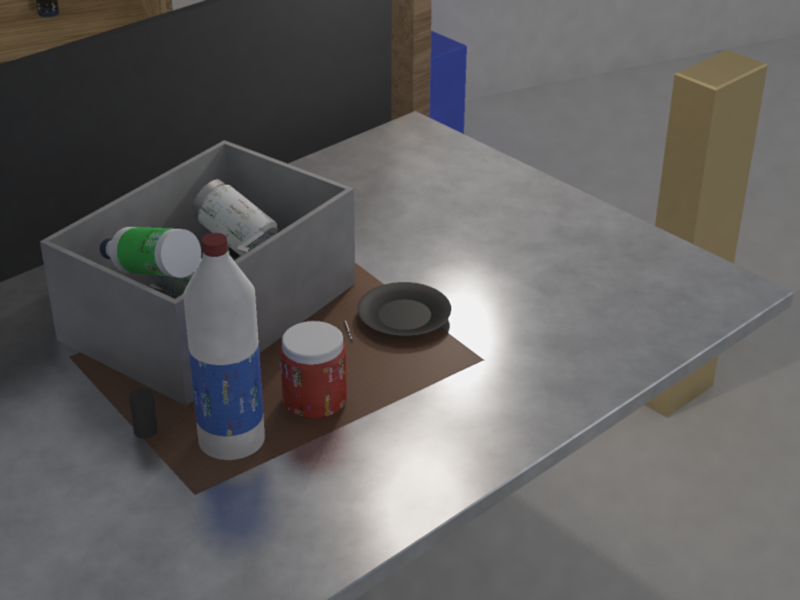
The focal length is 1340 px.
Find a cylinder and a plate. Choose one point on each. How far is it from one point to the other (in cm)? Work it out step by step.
Cylinder: pixel (143, 413), depth ≈ 176.5 cm
Plate: pixel (404, 308), depth ≈ 203.7 cm
Offset across the image ≈ 37.0 cm
Depth offset = 203.7 − 176.5 = 27.2 cm
Distance = √(offset across the image² + depth offset²) = √(37.0² + 27.2²) = 45.9 cm
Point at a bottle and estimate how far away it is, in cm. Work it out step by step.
Position in the image: (153, 251)
Opposite edges: (149, 274), (151, 228)
Size in pixels = √((151 − 149)² + (274 − 228)²) = 46 px
Physical size ≈ 6.2 cm
Depth = focal length × physical size / size in pixels = 1340 × 6.2 / 46 = 180.6 cm
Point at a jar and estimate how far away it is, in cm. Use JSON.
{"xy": [231, 215], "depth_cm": 200.7}
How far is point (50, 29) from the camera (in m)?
3.422
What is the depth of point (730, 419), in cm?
324.1
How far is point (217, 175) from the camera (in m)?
2.135
